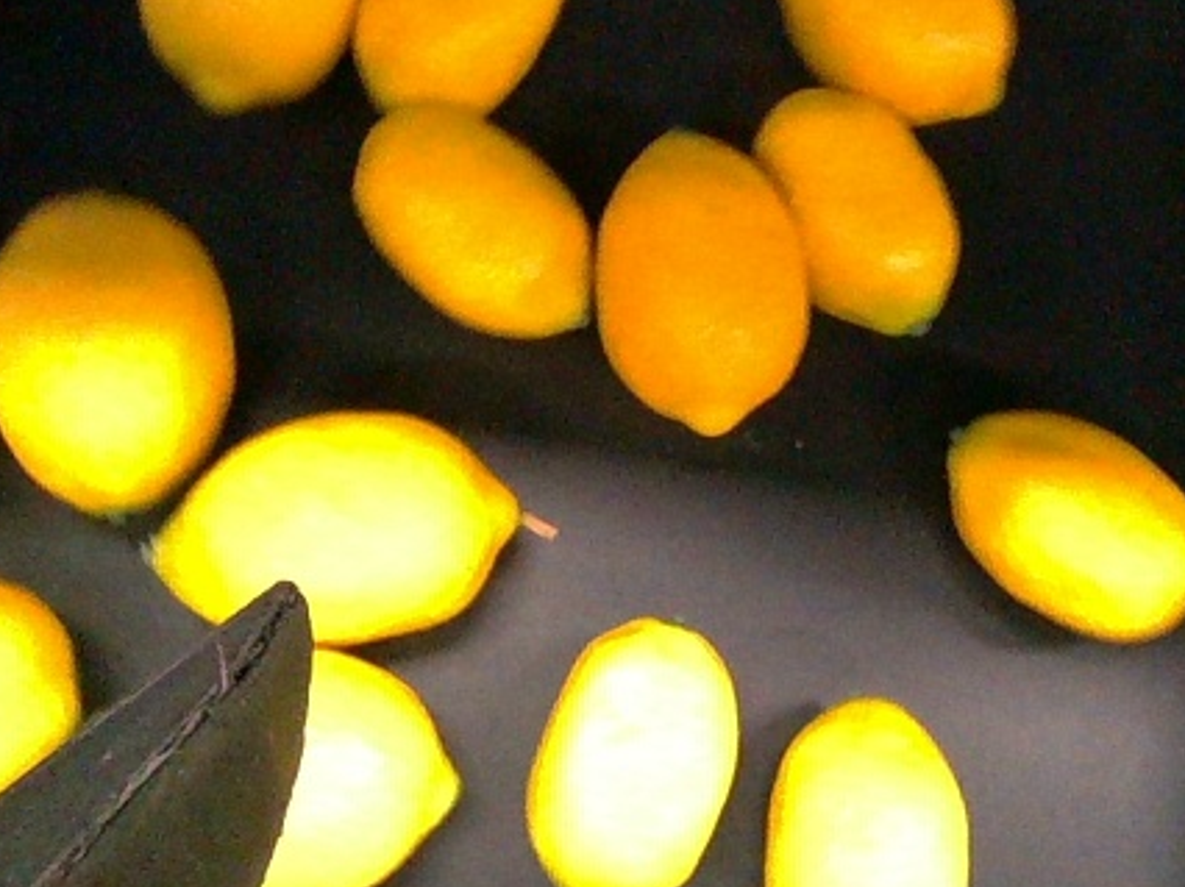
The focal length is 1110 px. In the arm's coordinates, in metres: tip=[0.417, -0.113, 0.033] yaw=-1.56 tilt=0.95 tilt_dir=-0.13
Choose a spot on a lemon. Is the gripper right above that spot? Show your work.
Lemon: at (632, 766)
Spot straight below the gripper: (549, 776)
Error right in the picture ≈ 0.020 m
Error up in the picture ≈ 0.003 m
Picture right, in the arm's axes = (cos(yaw), sin(yaw)) = (cos(-1.56), sin(-1.56)) = (0.011, -1.000)
Picture up, in the arm's axes = (-sin(yaw), cos(yaw)) = (1.000, 0.011)
Move = error right * picture right + error up * picture up = 0.020 * (0.011, -1.000) + 0.003 * (1.000, 0.011) = (0.003, -0.020) m
Target = tip + move = (0.417, -0.113) + (0.003, -0.020) = (0.420, -0.133) m
Distance to move = sqrt(0.003^2 + (-0.020)^2) = 0.02022 m
Lined up (within 0.02 m)? 0.02022 >= 0.02, so no
